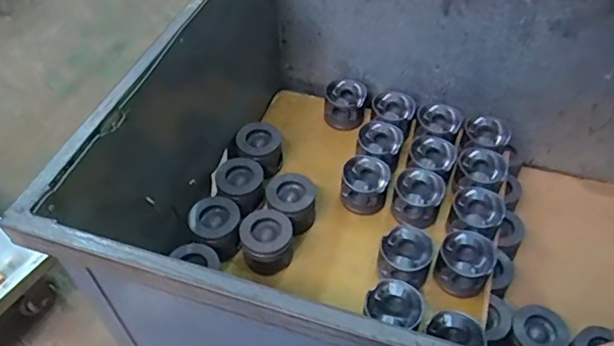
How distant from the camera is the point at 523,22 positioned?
3.060 ft

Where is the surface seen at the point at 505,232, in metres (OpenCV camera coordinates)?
(0.378, 0.114, 1.000)

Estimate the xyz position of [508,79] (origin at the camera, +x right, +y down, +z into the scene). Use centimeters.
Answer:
(39.8, -18.4, 103.1)

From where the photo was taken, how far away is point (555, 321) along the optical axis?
2.793 ft

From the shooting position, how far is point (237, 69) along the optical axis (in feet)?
3.957

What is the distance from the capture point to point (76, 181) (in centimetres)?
80.3

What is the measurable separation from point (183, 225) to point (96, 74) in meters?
0.893

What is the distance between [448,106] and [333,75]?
0.850ft

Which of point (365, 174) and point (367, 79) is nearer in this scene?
point (365, 174)

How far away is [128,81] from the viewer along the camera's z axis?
0.669 metres

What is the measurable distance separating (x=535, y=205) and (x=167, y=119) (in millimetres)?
771

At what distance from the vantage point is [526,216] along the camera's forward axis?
109.3 cm

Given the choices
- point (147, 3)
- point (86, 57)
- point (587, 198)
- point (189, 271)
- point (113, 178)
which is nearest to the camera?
point (189, 271)

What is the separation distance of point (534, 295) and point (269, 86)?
72.3cm

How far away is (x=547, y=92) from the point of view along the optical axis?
102.2 centimetres

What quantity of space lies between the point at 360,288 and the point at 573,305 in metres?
0.462

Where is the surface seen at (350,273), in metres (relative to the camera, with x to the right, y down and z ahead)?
(0.074, 0.174, 0.902)

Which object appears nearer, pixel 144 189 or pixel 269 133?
pixel 144 189

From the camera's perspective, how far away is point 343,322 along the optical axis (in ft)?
1.506

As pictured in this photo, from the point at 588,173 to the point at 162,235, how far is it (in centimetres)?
89.3

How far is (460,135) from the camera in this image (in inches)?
40.88

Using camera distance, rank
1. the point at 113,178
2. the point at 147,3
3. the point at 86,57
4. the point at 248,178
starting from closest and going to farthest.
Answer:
the point at 113,178, the point at 248,178, the point at 86,57, the point at 147,3

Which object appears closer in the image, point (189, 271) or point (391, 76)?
point (189, 271)
